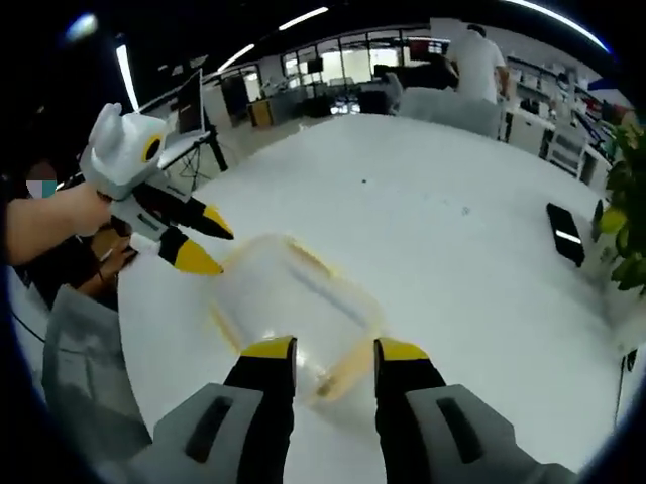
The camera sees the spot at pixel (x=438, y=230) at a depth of 11.8 in.
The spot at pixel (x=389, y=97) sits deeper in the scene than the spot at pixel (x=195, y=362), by 113.1 in.
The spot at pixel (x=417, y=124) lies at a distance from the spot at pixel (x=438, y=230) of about 25.4 in.
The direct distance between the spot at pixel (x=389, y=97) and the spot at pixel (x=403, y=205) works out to 151.8 in.
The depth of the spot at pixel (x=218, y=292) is 11.0 in.
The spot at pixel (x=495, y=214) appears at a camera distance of 11.9 in.
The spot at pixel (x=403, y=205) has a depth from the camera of 13.9 in.
